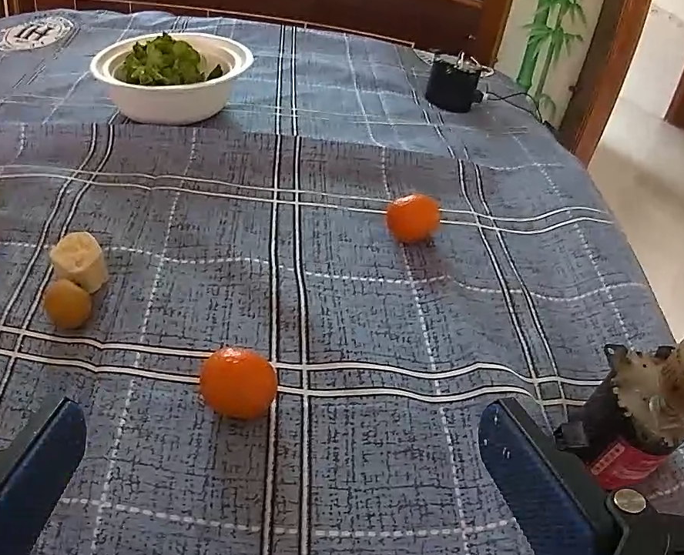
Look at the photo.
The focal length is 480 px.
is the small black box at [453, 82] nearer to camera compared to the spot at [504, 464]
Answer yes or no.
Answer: No
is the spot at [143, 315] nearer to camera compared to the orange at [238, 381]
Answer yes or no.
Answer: No
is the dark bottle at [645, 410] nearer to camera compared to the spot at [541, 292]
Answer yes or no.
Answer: Yes
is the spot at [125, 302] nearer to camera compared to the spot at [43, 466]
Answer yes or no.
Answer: No
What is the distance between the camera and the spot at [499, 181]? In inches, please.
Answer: 16.1 inches
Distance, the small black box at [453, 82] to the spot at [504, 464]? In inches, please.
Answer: 19.2 inches
